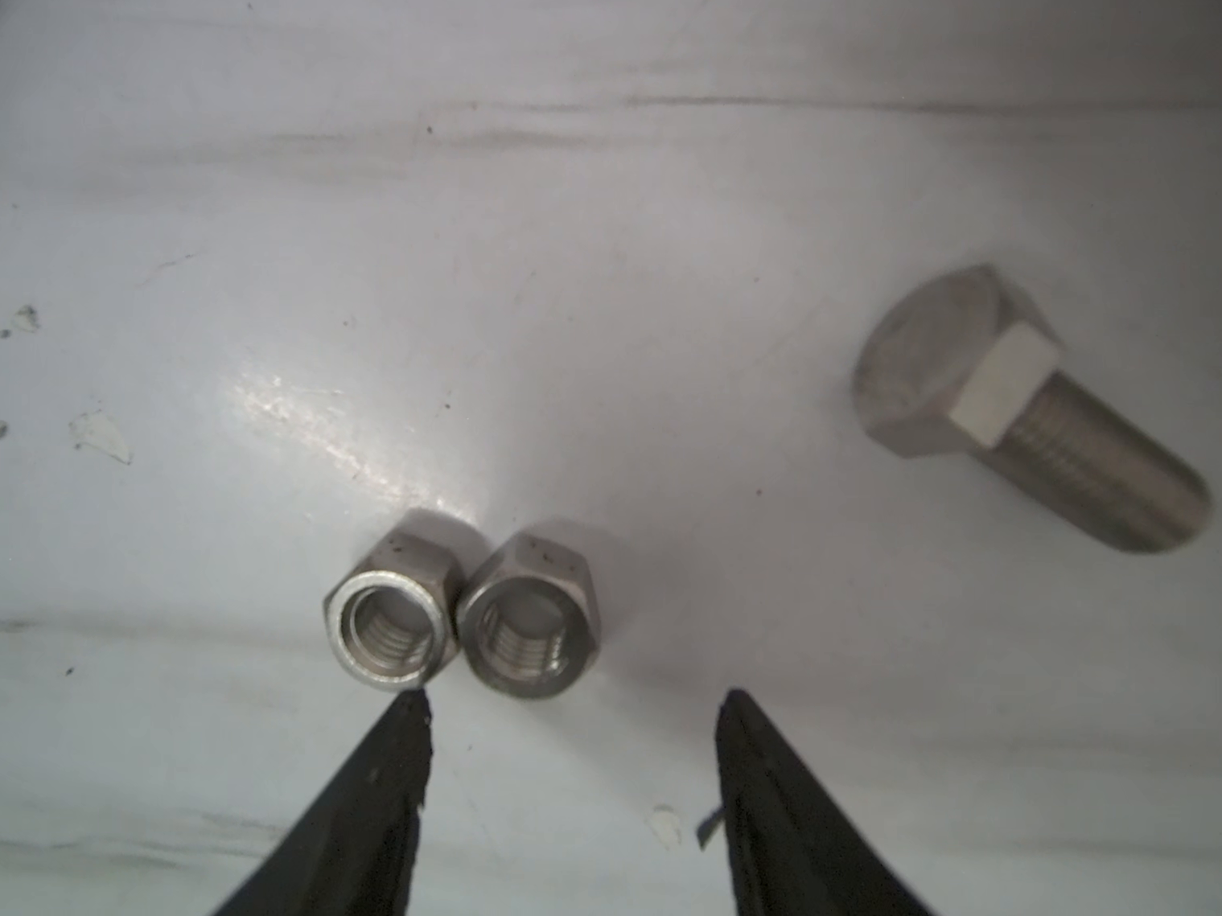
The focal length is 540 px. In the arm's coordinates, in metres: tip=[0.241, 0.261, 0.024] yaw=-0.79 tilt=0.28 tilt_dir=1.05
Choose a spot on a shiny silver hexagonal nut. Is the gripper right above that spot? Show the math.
Shiny silver hexagonal nut: at (526, 614)
Spot straight below the gripper: (582, 678)
Offset right in the picture ≈ -0.010 m
Offset up in the picture ≈ 0.016 m
Picture right, in the arm's axes = (cos(yaw), sin(yaw)) = (cos(-0.79), sin(-0.79)) = (0.704, -0.710)
Picture up, in the arm's axes = (-sin(yaw), cos(yaw)) = (0.710, 0.704)
Move = offset right × picture right + offset up × picture up = -0.010 × (0.704, -0.710) + 0.016 × (0.710, 0.704) = (0.004, 0.018) m
New position = tip + move = (0.241, 0.261) + (0.004, 0.018) = (0.245, 0.279) m
Length of the move = √(0.004² + 0.018²) = 0.018 m
Lined up (within 0.02 m)? 0.018 < 0.02, so yes
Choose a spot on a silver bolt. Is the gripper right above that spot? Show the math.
Silver bolt: at (960, 384)
Spot straight below the gripper: (582, 678)
Offset right in the picture ≈ 0.051 m
Offset up in the picture ≈ 0.060 m
Picture right, in the arm's axes = (cos(yaw), sin(yaw)) = (cos(-0.79), sin(-0.79)) = (0.704, -0.710)
Picture up, in the arm's axes = (-sin(yaw), cos(yaw)) = (0.710, 0.704)
Move = offset right × picture right + offset up × picture up = 0.051 × (0.704, -0.710) + 0.060 × (0.710, 0.704) = (0.079, 0.006) m
New position = tip + move = (0.241, 0.261) + (0.079, 0.006) = (0.320, 0.267) m
Length of the move = √(0.079² + 0.006²) = 0.079 m
Lined up (within 0.02 m)? 0.079 ≥ 0.02, so no
